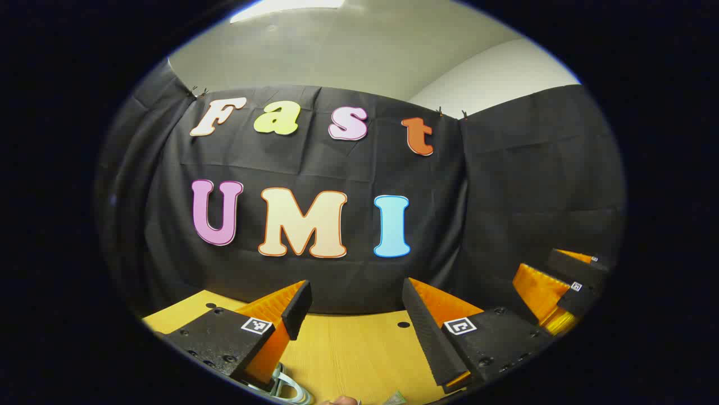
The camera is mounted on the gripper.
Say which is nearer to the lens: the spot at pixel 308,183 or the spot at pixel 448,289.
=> spot at pixel 308,183
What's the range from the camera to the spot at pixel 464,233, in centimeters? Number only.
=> 77.3
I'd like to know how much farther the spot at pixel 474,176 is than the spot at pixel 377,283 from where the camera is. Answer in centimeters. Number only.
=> 15.6
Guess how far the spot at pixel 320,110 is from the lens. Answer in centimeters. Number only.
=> 70.0
